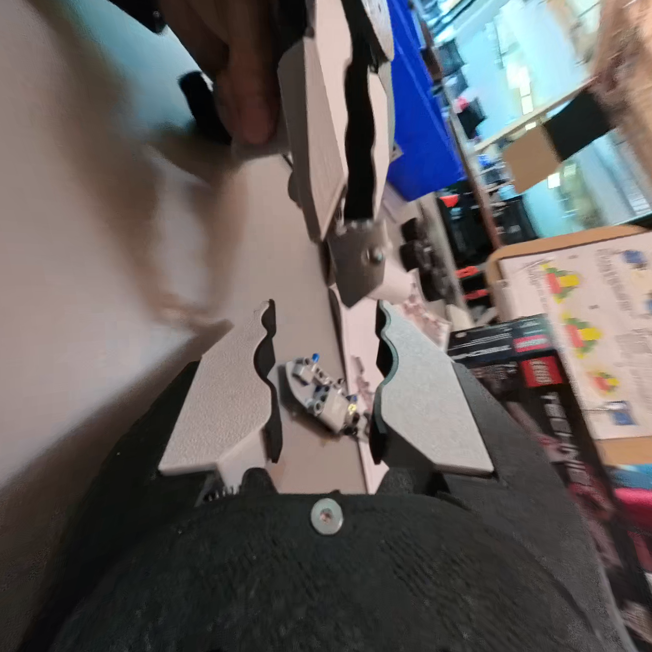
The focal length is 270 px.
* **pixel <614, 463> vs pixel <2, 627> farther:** Pixel <614, 463>.
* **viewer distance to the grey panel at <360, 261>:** 11.5 centimetres.
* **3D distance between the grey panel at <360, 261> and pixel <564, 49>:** 766.8 centimetres.
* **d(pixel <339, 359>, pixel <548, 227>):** 649.0 centimetres.
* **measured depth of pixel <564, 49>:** 465.0 centimetres.
